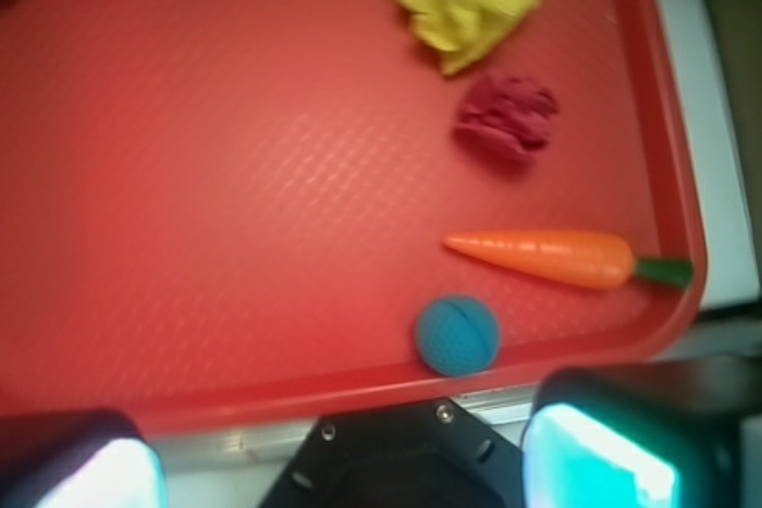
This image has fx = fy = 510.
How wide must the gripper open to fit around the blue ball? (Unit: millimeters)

Just about 38 mm.

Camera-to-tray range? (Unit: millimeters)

Roughly 265 mm.

